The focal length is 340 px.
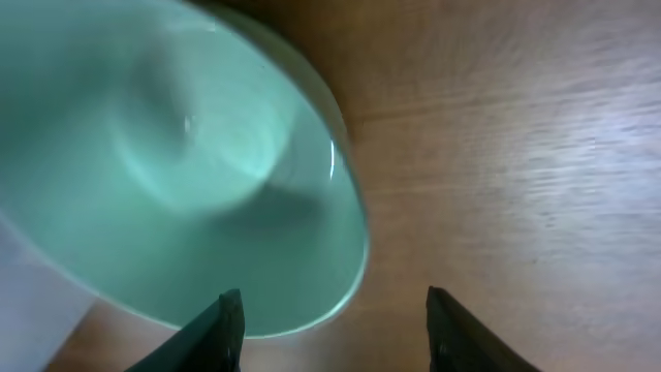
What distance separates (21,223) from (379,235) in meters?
0.142

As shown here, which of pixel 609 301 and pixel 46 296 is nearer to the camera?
pixel 609 301

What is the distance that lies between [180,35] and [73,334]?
27.8 centimetres

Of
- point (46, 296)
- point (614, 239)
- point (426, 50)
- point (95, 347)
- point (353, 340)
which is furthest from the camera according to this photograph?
point (95, 347)

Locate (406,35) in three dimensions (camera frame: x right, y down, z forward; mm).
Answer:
(25, -46, 104)

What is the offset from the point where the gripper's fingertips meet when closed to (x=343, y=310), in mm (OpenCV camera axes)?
(9, 36, 93)

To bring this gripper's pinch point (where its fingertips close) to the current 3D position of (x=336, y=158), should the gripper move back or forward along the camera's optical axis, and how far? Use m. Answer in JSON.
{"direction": "forward", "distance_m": 0.034}

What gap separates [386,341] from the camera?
197 mm

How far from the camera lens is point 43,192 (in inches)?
5.08

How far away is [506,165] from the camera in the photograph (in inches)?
4.80

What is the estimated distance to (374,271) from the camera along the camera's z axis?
0.543 feet

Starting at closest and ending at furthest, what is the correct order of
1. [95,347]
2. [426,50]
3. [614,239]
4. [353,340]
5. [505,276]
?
[426,50] → [614,239] → [505,276] → [353,340] → [95,347]

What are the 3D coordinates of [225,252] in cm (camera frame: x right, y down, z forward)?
(-4.6, 3.1, 15.2)

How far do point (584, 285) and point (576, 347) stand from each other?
0.157 feet

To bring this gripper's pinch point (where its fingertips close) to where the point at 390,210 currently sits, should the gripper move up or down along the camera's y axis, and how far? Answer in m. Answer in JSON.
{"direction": "up", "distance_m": 0.024}

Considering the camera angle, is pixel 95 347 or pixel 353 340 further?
pixel 95 347

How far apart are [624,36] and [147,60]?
153 millimetres

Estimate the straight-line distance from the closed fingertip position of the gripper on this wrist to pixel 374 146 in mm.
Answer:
62

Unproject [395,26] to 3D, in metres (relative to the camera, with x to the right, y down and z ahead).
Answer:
(0.021, -0.049, 0.103)

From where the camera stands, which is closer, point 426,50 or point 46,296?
point 426,50

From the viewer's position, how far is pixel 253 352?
23.3 cm

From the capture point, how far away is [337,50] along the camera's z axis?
0.361 ft

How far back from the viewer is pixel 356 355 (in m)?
0.212

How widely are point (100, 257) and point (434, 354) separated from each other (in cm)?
13.4

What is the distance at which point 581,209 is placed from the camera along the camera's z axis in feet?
0.414

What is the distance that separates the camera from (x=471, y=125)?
116mm

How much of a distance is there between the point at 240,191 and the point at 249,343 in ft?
0.434
